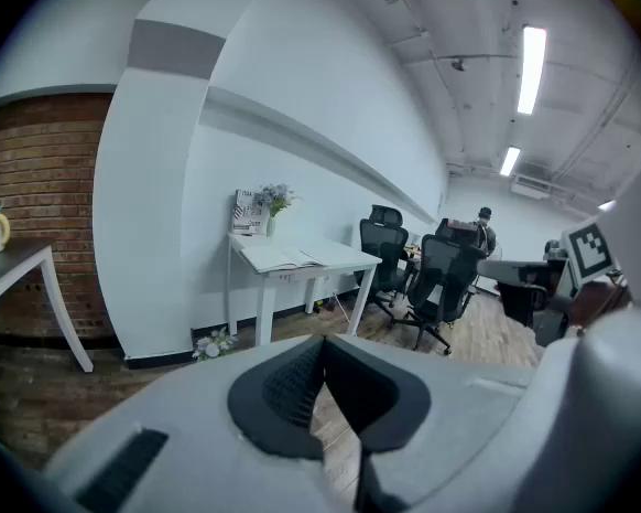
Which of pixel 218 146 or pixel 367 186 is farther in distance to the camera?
pixel 367 186

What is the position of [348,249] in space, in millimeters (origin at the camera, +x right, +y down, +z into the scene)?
(195, -46, 1143)

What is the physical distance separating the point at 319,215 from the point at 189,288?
3.569ft

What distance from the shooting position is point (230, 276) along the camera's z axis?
101.7 centimetres

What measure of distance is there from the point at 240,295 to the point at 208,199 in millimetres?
673

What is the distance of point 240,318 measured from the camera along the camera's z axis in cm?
116.2

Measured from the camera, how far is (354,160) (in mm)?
1316

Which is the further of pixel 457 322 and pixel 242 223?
pixel 457 322

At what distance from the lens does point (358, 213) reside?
5.672 feet

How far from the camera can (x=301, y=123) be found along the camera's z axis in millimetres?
824

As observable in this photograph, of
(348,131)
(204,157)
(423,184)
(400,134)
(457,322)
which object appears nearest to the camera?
(204,157)

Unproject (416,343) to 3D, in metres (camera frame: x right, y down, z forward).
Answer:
(0.918, 0.836, 1.352)

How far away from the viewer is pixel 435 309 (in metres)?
1.194

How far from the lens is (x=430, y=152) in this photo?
237.4 cm

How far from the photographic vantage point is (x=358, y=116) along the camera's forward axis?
1.073m

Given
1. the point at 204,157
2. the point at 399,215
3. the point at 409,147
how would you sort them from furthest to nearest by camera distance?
the point at 409,147 → the point at 399,215 → the point at 204,157

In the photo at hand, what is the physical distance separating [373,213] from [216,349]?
5.302 ft

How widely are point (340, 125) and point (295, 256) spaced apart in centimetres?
102.3

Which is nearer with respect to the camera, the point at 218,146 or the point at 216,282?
the point at 218,146

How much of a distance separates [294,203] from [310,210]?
0.157 meters

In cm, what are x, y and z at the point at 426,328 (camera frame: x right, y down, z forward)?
(108.9, 74.0, 146.0)

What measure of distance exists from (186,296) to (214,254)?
1.047 ft

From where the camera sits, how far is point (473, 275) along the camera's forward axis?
1.005 meters
